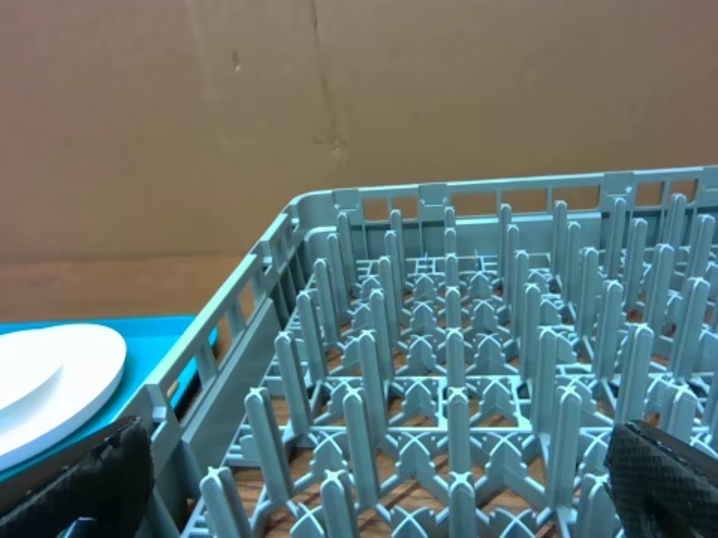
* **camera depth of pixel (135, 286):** 61.5 cm.
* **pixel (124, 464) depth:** 8.7 cm.
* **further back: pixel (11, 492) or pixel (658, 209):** Pixel (658, 209).
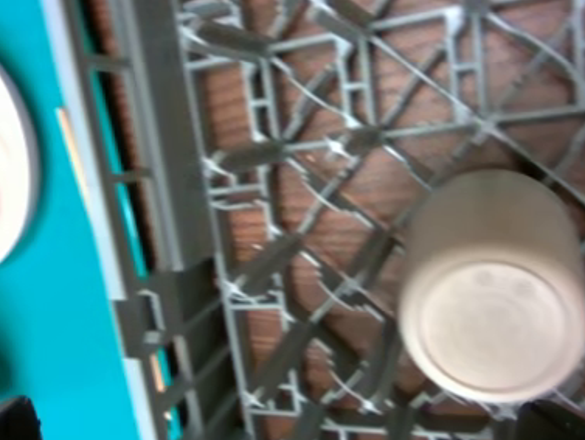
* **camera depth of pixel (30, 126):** 32.3 cm.
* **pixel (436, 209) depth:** 20.6 cm.
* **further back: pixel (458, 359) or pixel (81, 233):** Pixel (81, 233).
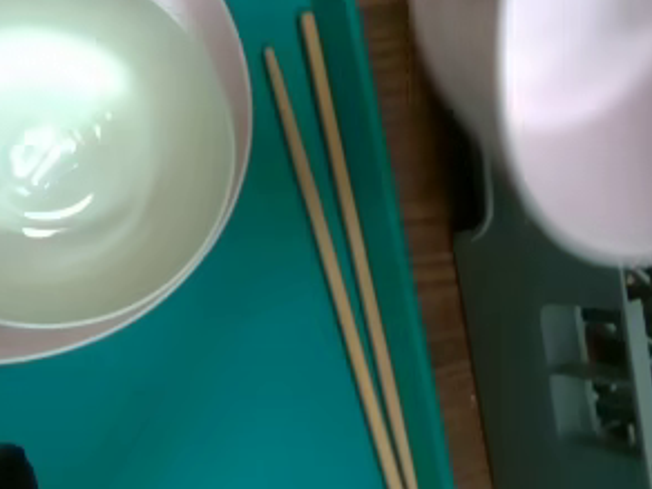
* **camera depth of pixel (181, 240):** 28.1 cm.
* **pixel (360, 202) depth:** 33.1 cm.
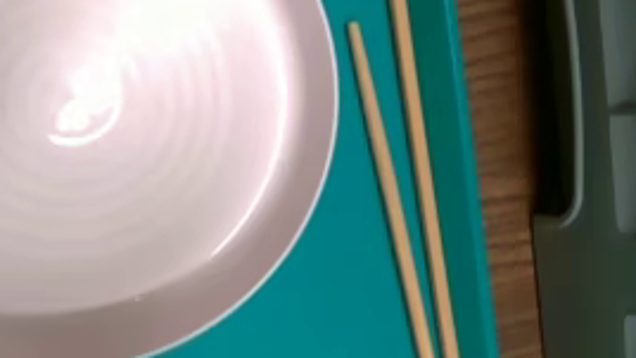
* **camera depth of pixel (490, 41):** 33.6 cm.
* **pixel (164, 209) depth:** 28.5 cm.
